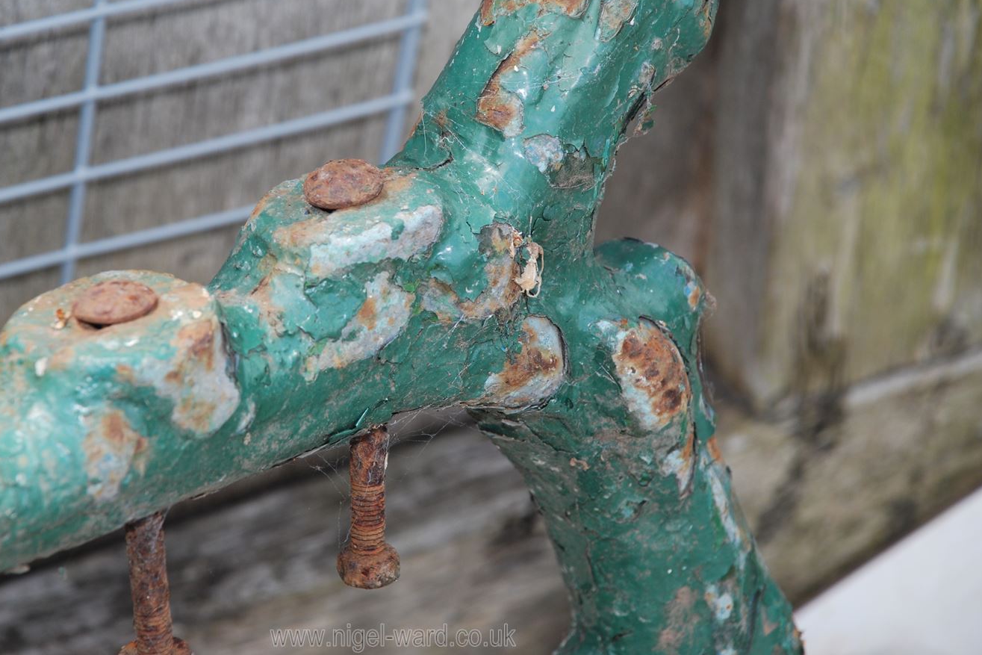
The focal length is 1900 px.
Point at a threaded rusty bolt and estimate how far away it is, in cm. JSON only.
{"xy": [368, 515], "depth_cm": 37.1}
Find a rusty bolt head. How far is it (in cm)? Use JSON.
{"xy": [114, 302], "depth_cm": 33.5}
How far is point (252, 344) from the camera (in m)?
0.347
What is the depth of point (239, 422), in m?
0.344
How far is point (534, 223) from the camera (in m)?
0.389
